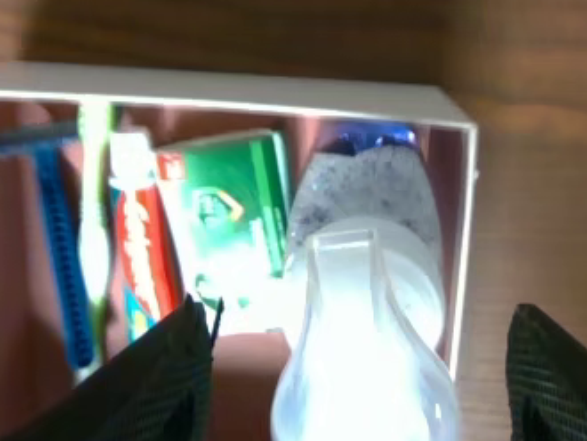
> To tow the red Colgate toothpaste tube toward the nearer side edge of the picture, do you pull it left? Format: JSON
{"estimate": "yes"}
> Which half of the photo should I crop off to remove the red Colgate toothpaste tube, left or right? Format: JSON
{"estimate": "left"}
> Scanning this photo from bottom to top, which of the green soap packet near (223, 173) or the red Colgate toothpaste tube do you reach last? Format: JSON
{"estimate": "the green soap packet"}
